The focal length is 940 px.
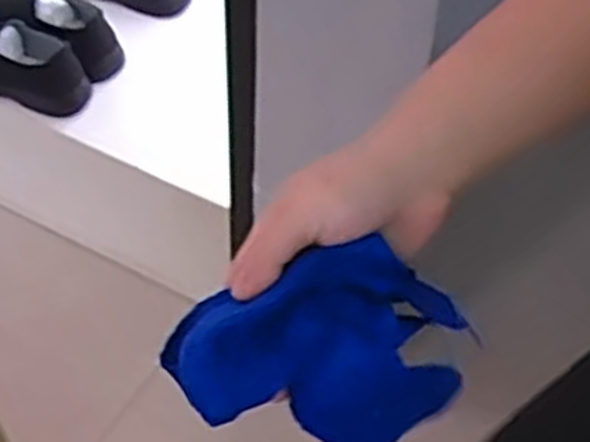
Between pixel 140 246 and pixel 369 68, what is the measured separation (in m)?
0.575

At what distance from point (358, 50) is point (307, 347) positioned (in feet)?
2.643

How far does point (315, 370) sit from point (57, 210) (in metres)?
1.247

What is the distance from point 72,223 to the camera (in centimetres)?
162.6

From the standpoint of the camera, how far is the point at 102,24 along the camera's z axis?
4.803 feet

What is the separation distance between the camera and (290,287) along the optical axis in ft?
1.465

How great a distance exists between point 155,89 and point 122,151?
0.134m

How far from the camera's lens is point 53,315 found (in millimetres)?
1567

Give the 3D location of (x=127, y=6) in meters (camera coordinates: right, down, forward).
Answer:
(-0.301, -0.385, 1.691)

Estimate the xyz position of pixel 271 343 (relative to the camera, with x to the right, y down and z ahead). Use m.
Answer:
(-0.011, 0.058, 0.446)

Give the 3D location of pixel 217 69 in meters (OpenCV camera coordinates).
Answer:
(-0.141, -0.274, 1.715)

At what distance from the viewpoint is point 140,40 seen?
1600 mm

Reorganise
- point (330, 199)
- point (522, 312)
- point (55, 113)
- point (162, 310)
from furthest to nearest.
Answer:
point (162, 310) > point (55, 113) > point (522, 312) > point (330, 199)

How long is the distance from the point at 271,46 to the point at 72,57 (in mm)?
421

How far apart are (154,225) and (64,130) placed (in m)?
0.225

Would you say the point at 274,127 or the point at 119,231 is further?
the point at 119,231

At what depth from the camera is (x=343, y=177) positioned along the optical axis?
448mm

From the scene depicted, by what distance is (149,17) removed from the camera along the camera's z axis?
1639 millimetres

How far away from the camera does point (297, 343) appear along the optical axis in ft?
1.473

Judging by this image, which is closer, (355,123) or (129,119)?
(355,123)

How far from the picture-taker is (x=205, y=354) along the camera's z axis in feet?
1.469

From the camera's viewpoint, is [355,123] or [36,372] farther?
[36,372]

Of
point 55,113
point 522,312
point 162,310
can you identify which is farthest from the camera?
point 162,310
